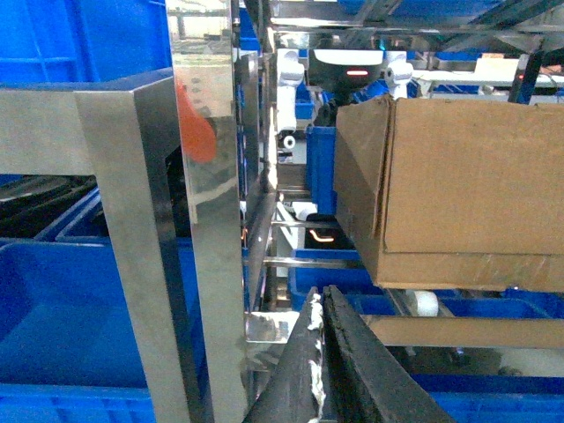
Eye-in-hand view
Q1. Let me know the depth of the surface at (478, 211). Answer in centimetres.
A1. 35.6 centimetres.

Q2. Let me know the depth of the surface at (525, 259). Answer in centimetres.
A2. 37.7 centimetres.

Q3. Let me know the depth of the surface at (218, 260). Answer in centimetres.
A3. 27.1 centimetres.

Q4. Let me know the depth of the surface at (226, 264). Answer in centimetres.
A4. 27.3 centimetres.

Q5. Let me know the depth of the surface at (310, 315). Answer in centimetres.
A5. 8.2 centimetres.

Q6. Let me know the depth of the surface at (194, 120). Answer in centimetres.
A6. 22.4 centimetres.

